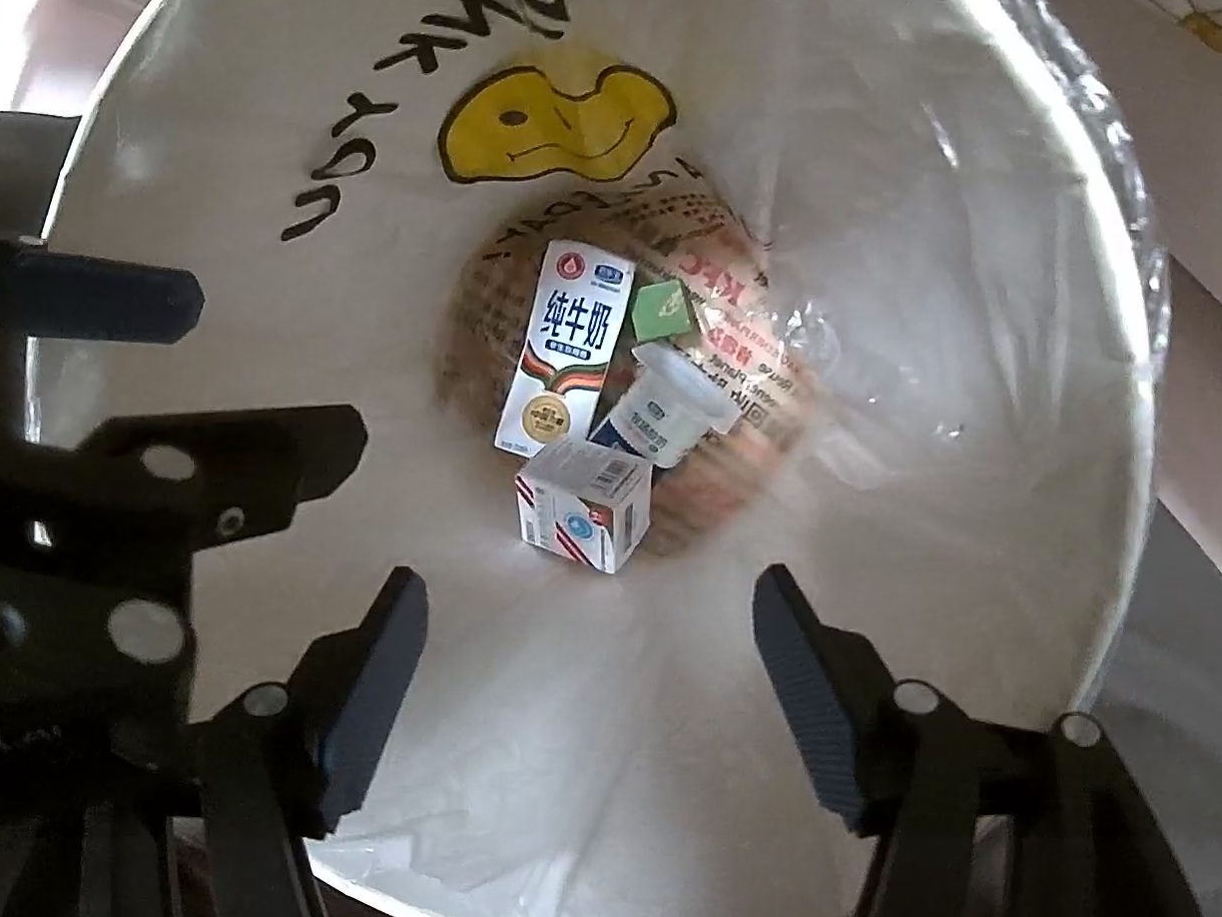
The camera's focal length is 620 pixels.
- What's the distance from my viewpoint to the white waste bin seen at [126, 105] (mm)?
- 104 mm
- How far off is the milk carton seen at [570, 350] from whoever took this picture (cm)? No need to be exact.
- 33 cm
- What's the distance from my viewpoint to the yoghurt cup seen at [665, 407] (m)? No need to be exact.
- 0.31 m
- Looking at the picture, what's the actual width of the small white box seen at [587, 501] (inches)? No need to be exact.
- 3 in
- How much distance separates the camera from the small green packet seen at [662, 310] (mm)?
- 325 mm
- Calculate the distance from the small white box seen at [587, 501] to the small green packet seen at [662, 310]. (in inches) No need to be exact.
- 4 in
